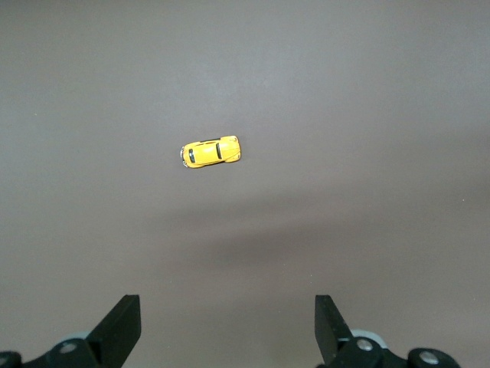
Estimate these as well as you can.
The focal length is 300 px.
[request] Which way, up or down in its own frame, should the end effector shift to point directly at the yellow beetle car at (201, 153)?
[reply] up
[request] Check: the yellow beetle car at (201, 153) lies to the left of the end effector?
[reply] yes
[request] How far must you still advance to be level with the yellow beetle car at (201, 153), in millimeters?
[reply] about 383 mm
